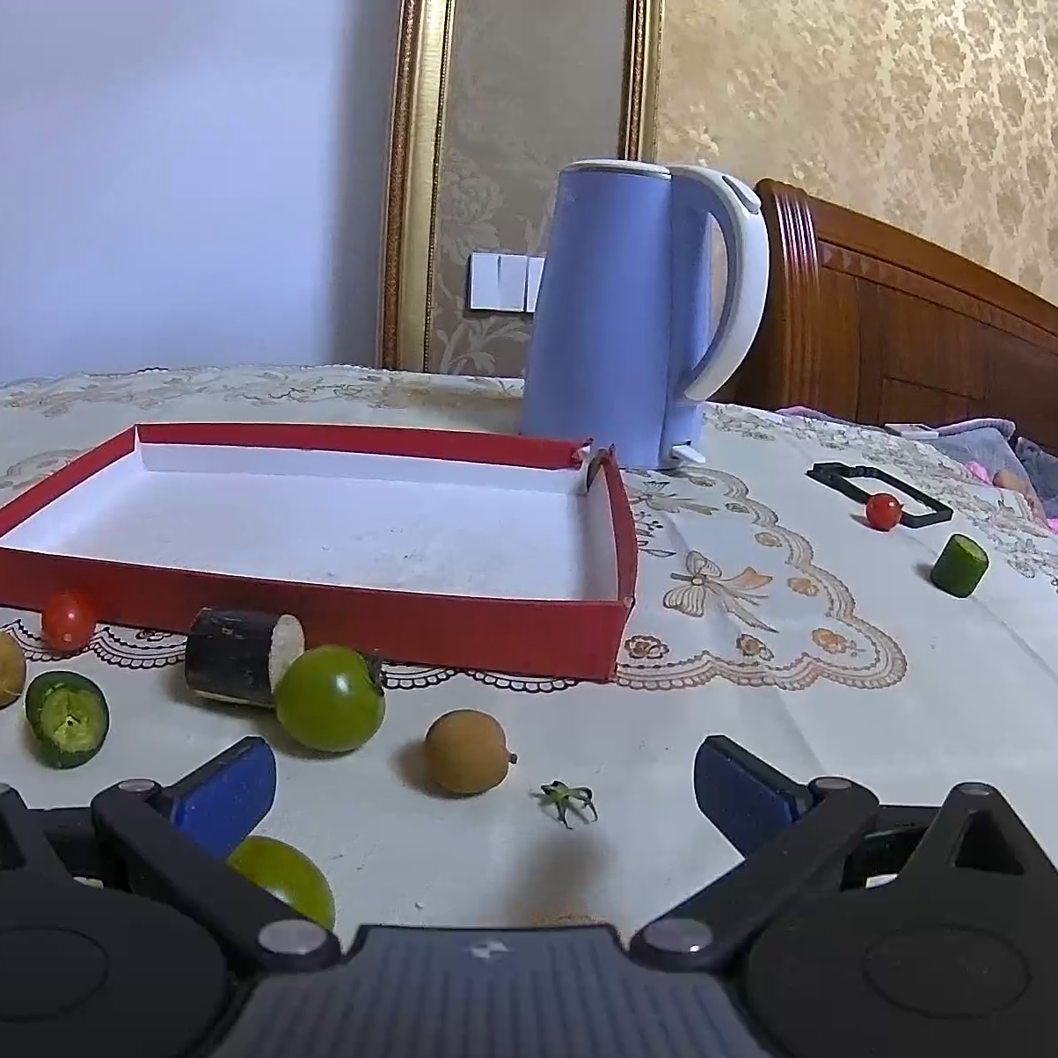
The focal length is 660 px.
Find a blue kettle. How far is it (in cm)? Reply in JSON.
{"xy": [648, 313], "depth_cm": 43.0}
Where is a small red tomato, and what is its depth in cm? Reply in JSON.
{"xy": [882, 510], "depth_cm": 41.5}
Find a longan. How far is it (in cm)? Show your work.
Pixel: (465, 751)
Endpoints: (449, 711), (479, 794)
Size in pixels = sqrt((479 - 449)^2 + (794 - 711)^2) = 88 px
Physical size: about 2.7 cm
Distance from the camera = focal length * physical size / size in pixels = 660 * 2.7 / 88 = 20.3 cm
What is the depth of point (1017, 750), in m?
0.213
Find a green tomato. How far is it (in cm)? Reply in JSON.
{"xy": [284, 879], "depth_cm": 13.4}
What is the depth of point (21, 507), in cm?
29.4
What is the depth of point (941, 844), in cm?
6.5
